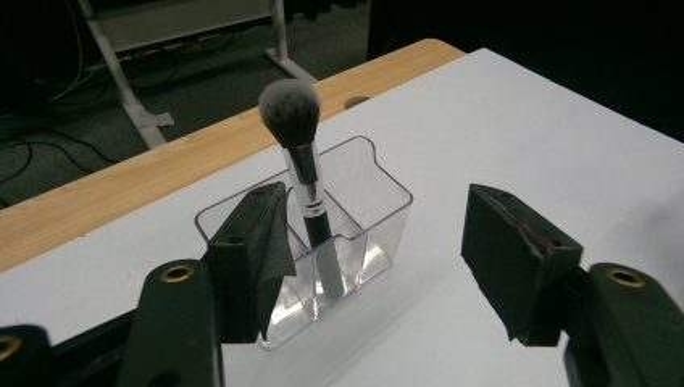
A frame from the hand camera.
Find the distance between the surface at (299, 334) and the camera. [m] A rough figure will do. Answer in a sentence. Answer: Measured from the camera, the surface at (299, 334) is 0.26 m away.
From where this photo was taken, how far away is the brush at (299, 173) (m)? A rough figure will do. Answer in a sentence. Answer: From where the picture was taken, the brush at (299, 173) is about 0.21 m away.
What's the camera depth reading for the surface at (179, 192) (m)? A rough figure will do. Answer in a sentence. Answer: The camera's distance to the surface at (179, 192) comes out to 0.34 m.
